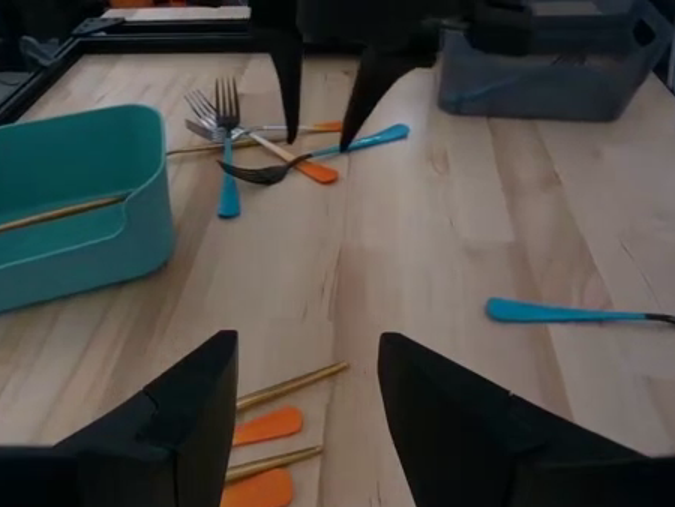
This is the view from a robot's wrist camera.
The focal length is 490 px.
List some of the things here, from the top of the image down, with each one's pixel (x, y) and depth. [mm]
gray plastic bin: [555, 33]; 564 mm
blue handled fork: [227, 102]; 558 mm
orange handled utensil: [320, 173]; 448 mm
blue handled fork: [266, 176]; 444 mm
orange handled utensil: [285, 422]; 280 mm

